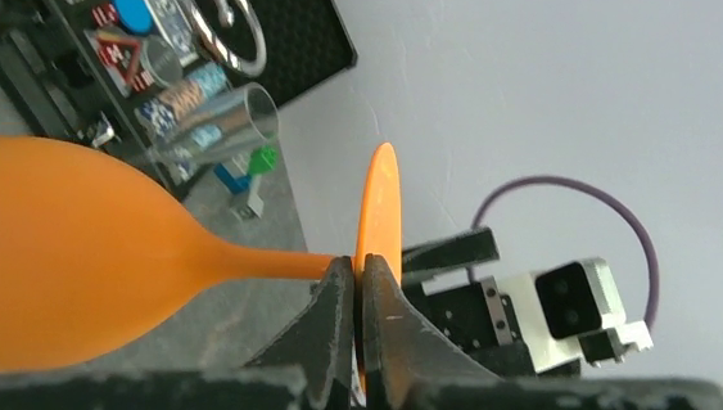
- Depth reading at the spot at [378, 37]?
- About 934 millimetres.
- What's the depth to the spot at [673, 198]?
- Somewhere near 794 millimetres.
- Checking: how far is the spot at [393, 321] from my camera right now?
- The spot at [393, 321] sits about 94 millimetres away.
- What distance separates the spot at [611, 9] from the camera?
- It's about 805 millimetres away.
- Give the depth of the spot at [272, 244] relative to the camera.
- 859 millimetres.
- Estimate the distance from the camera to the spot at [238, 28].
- I'd say 758 millimetres.
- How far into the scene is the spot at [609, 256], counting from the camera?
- It's 831 millimetres away.
